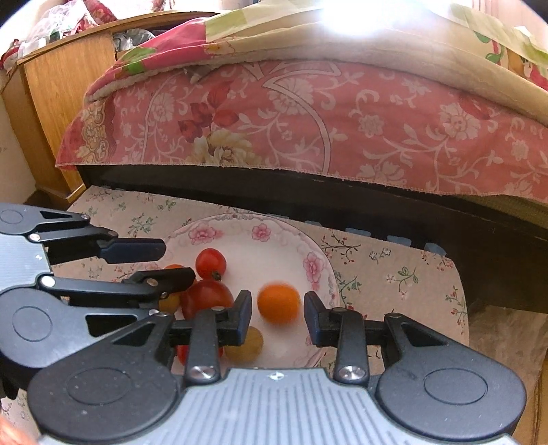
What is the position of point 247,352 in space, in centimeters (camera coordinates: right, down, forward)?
(-2.1, 8.0, 16.6)

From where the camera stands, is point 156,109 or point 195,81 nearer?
point 195,81

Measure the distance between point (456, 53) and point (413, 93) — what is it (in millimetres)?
66

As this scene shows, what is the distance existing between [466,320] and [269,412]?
0.230 m

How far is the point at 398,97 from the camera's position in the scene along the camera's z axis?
18.5cm

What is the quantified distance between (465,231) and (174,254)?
12.05 inches

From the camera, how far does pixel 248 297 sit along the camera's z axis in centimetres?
13.0

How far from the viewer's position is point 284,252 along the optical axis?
233mm

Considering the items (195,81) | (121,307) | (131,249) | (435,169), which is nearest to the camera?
(121,307)

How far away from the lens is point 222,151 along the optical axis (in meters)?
0.265

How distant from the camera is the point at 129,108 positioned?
0.284 m

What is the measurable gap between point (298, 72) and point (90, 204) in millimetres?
376

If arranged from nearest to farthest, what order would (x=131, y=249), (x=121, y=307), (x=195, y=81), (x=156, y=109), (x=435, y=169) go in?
(x=121, y=307) → (x=131, y=249) → (x=435, y=169) → (x=195, y=81) → (x=156, y=109)

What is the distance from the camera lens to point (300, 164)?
24.6cm

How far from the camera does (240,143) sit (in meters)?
0.254

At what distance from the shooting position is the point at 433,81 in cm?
17.3

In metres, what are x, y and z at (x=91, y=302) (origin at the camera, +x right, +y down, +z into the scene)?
(-0.088, 0.031, 0.095)

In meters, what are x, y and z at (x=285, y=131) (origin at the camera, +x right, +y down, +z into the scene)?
(0.008, -0.104, 0.235)

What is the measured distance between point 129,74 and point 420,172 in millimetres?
353

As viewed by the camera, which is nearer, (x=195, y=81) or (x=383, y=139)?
(x=383, y=139)

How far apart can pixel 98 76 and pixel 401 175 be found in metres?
0.928

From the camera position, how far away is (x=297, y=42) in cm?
18.6

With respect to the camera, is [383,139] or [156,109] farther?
[156,109]
